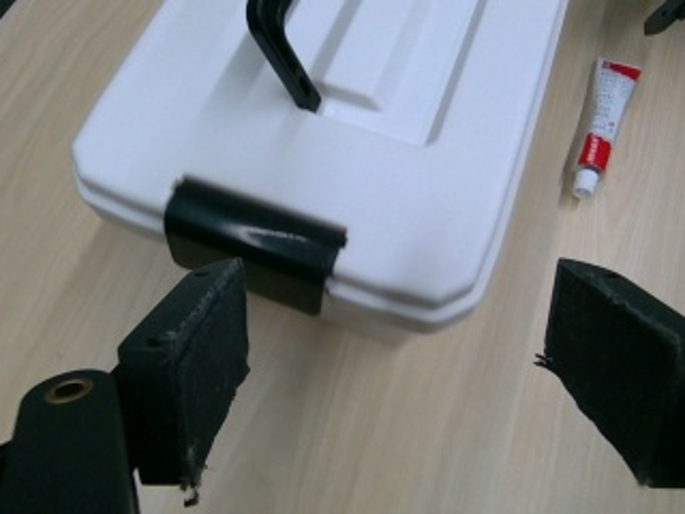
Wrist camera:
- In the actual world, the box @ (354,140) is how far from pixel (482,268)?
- Around 7.1 cm, point to point.
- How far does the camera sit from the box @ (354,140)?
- The box @ (354,140) sits about 18.7 cm away.
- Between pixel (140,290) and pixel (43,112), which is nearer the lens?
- Pixel (140,290), it seems.
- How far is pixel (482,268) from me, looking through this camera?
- Depth: 17.1 cm.
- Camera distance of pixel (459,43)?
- Somewhere near 20.9 cm.
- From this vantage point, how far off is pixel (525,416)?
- The depth is 28.3 cm.
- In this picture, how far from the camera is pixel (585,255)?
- 31.8 cm or so.
